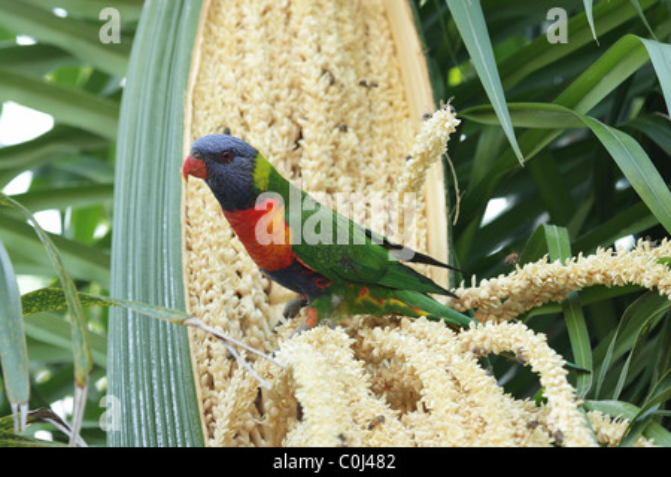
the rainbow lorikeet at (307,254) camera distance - 835mm
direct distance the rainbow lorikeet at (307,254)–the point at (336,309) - 50mm
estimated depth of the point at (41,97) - 983mm
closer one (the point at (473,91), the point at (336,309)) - the point at (336,309)
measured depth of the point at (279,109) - 932mm
